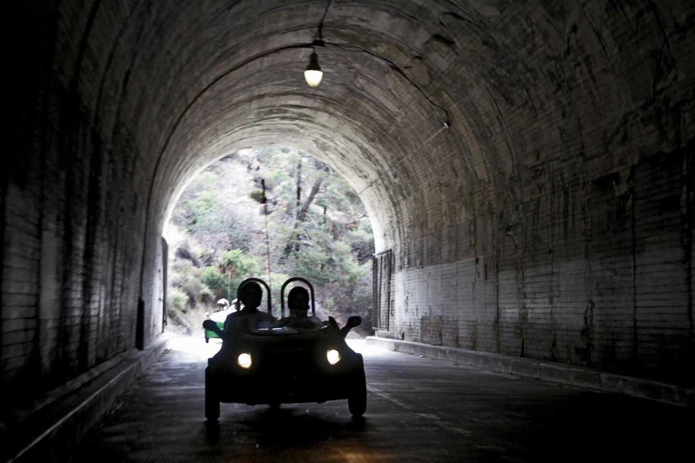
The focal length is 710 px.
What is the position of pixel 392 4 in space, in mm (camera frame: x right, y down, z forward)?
(800, -4034, 12609)

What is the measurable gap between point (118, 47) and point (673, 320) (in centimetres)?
725

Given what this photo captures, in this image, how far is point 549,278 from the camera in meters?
12.3

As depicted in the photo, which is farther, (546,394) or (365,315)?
(365,315)

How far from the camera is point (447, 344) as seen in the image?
56.5 feet

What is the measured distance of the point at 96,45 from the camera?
6.80m

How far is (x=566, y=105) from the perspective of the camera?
441 inches

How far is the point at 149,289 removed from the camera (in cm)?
1734

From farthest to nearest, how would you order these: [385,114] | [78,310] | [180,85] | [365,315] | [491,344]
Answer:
[365,315] → [385,114] → [491,344] → [180,85] → [78,310]

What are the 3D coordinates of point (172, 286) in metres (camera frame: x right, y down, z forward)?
(-10.47, 3.27, 42.44)

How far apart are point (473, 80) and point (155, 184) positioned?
7.05 metres

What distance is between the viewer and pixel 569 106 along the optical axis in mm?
11156

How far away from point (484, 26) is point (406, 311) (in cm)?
1073

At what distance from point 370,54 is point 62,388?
10315mm

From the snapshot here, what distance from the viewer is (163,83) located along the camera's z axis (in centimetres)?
1030

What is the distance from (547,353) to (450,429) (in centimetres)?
622

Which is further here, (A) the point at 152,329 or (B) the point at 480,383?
(A) the point at 152,329

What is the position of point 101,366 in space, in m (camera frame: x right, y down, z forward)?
(-3.26, 1.79, 9.40)

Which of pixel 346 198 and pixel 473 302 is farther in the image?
pixel 346 198

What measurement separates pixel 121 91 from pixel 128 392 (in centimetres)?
415

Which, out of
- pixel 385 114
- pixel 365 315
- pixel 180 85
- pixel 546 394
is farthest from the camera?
pixel 365 315

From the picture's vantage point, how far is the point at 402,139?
18016 millimetres

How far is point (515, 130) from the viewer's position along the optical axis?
13.1 metres
